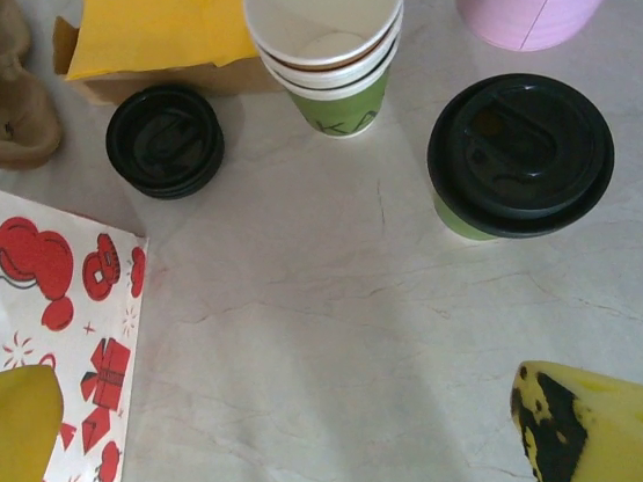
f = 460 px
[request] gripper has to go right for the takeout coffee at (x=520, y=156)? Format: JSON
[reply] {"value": true}
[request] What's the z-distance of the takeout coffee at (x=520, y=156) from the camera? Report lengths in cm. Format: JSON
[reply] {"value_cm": 22.6}
